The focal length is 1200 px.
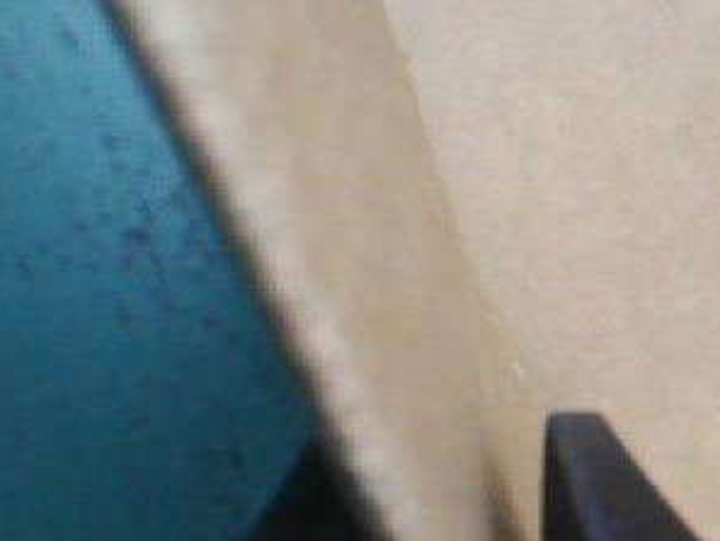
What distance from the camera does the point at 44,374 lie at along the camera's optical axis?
300 millimetres

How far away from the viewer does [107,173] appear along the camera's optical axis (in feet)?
0.977

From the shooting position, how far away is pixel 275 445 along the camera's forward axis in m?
0.304

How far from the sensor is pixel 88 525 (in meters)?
0.302

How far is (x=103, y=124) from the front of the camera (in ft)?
0.974

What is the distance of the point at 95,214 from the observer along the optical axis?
0.298 m

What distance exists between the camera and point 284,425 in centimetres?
30.5

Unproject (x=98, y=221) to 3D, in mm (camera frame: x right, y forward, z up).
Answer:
(-64, 299, 12)

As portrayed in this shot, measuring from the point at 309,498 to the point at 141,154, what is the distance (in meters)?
0.207

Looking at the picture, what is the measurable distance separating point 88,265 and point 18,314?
2.0 cm

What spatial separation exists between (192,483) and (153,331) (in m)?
0.039

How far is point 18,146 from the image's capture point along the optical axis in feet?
0.974

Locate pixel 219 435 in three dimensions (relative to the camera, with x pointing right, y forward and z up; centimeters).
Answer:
(-3.4, 30.3, -4.0)

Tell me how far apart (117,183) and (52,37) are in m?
0.038

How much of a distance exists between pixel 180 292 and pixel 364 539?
8.29 inches

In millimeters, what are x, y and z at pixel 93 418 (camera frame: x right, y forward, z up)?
(-64, 301, -36)

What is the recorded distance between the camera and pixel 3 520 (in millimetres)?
300
